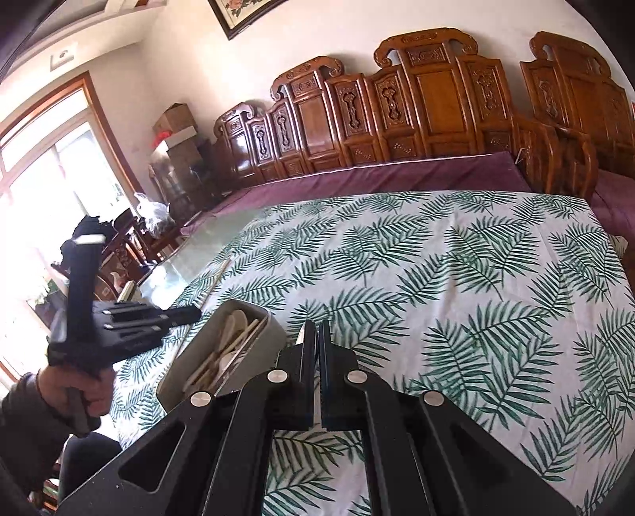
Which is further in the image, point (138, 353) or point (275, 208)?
point (275, 208)

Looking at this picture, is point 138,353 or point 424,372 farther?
point 424,372

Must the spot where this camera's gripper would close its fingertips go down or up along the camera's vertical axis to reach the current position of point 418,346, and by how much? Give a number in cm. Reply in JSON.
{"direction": "down", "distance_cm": 5.5}

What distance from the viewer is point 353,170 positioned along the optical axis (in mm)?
1137

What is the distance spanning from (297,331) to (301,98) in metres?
1.357

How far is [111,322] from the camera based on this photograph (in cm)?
16.9

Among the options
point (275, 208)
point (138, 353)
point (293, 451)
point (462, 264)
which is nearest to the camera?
point (138, 353)

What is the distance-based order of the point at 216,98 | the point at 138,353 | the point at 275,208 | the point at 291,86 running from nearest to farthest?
the point at 138,353 < the point at 275,208 < the point at 291,86 < the point at 216,98

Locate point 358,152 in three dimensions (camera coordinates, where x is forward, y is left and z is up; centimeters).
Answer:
(117.4, -22.4, 60.7)

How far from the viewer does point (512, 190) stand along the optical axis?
1.847 feet

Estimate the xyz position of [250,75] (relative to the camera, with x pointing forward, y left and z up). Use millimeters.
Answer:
(1222, 440, 1295)

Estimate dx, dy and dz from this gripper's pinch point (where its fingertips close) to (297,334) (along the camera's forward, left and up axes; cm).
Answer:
(21.6, 2.8, -6.0)

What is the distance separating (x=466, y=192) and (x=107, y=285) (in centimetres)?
160.5

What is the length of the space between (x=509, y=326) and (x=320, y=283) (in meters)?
0.300

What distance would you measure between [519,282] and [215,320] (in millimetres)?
464

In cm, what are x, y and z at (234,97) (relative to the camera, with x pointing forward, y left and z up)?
(140.0, 59.9, 125.3)

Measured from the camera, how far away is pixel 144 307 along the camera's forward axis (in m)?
0.221

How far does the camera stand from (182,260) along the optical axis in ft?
2.554

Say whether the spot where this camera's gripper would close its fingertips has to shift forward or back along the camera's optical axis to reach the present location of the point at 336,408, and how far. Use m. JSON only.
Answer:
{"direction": "back", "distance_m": 0.060}

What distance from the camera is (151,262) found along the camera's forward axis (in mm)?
1360

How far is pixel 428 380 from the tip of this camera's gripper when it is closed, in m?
0.173

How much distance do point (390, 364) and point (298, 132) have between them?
4.631 ft

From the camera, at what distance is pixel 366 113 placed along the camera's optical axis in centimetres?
103.6

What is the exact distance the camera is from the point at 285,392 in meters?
0.077

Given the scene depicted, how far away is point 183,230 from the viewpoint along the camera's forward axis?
159.2 cm

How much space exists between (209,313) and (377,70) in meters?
1.289

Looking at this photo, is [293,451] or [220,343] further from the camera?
[220,343]
